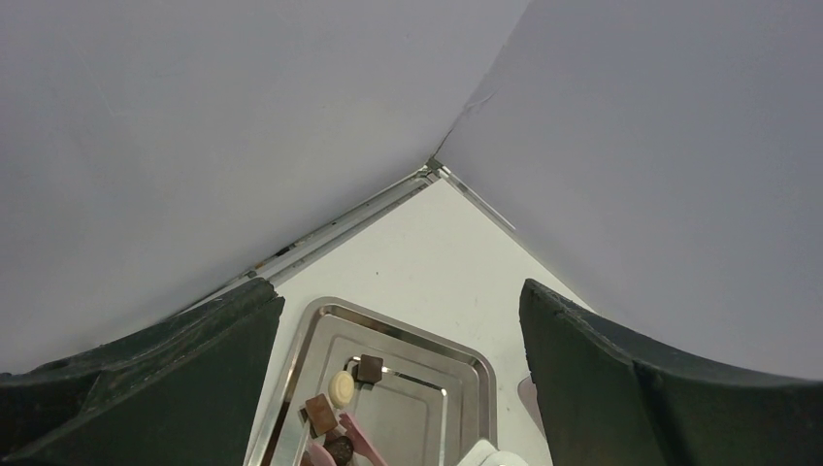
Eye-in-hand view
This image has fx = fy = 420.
As seen in the photo, from the gripper the chocolate at (318, 410) is off to the left.
In camera directions, the silver tray at (424, 412) must be moved to the chocolate at (318, 410) by 108 mm left, 28 mm up and 64 mm back.
